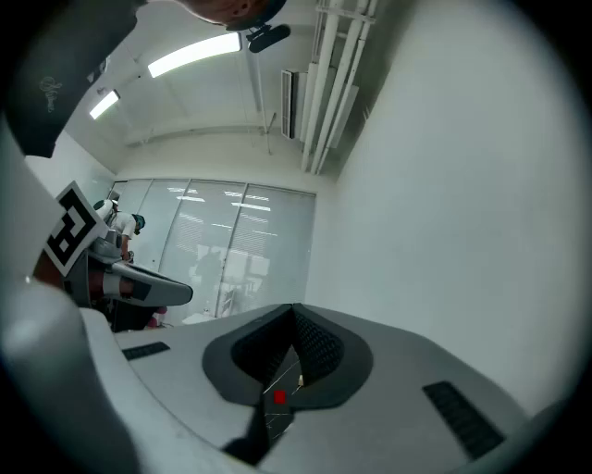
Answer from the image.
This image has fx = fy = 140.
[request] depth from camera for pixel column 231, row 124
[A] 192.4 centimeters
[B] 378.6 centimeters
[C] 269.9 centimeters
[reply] A
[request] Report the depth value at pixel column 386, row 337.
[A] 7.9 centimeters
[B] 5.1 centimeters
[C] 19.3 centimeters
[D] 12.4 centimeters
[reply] B
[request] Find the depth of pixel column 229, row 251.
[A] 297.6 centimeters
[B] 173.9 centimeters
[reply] B
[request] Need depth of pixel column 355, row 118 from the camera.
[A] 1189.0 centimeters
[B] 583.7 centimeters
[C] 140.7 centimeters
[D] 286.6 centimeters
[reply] C
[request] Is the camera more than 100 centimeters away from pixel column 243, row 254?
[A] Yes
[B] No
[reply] A
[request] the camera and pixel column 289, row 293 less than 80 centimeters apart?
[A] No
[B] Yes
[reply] A
